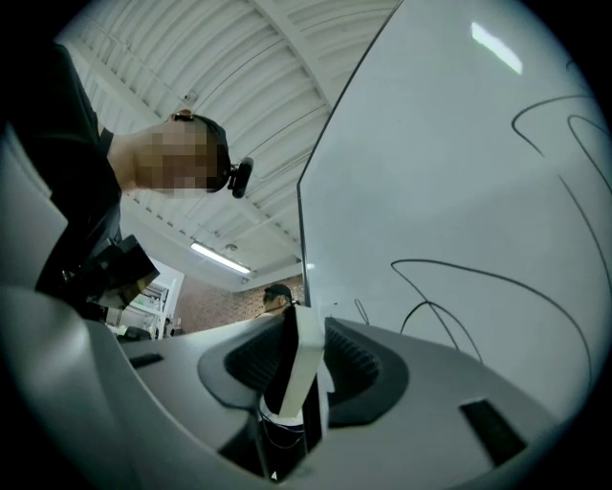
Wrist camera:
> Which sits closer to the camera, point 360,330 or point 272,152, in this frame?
point 360,330
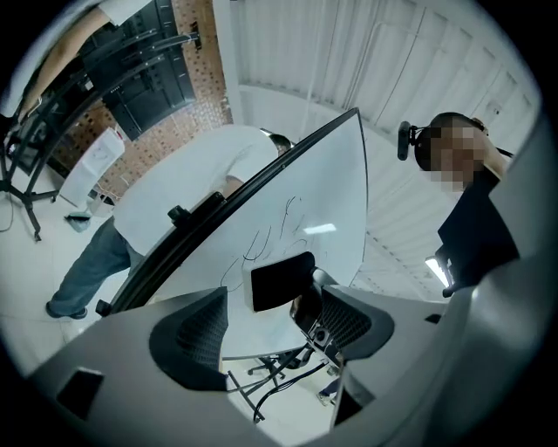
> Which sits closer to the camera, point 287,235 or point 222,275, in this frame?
point 222,275
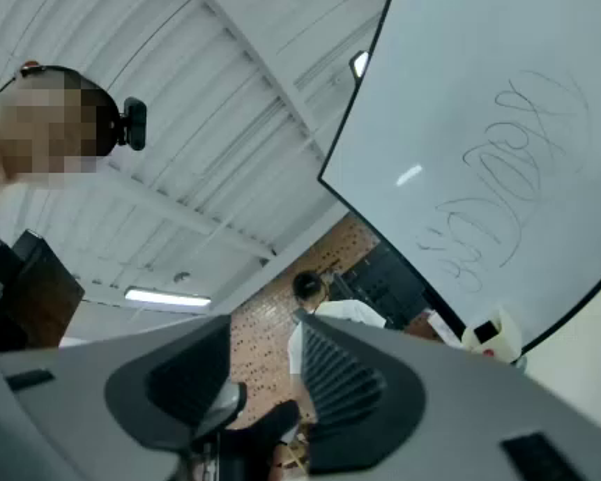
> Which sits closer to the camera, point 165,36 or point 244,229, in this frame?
point 165,36
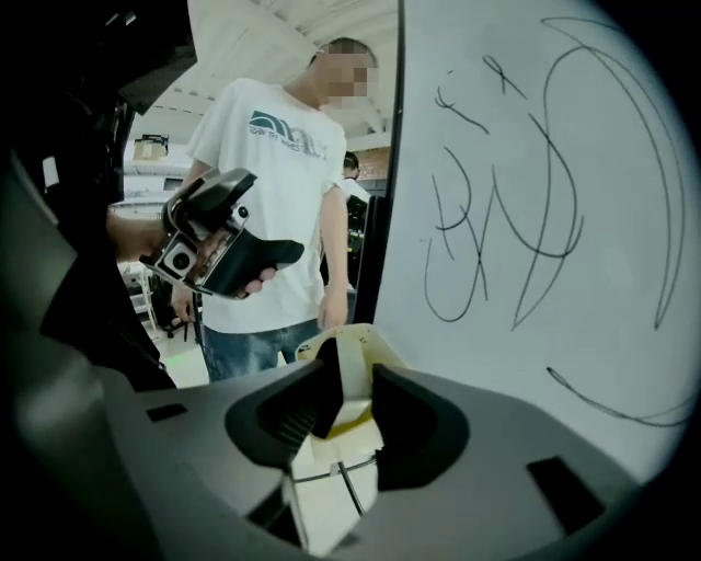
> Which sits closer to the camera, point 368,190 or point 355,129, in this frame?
point 368,190
